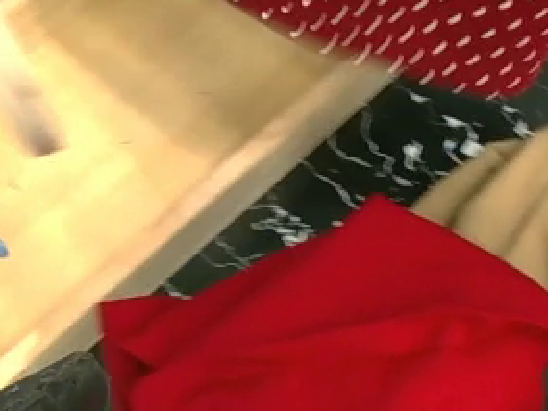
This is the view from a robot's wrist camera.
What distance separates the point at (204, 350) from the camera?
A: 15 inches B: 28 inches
A
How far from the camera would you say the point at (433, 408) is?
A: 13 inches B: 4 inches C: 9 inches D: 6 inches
A
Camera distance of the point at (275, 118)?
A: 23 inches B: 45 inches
A
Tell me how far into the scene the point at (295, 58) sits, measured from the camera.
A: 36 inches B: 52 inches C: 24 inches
C
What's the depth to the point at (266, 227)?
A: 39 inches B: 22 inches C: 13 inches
B
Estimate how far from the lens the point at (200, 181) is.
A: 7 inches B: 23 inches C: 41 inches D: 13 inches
B
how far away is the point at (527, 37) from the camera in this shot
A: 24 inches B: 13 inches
B
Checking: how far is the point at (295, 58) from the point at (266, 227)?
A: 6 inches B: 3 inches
A
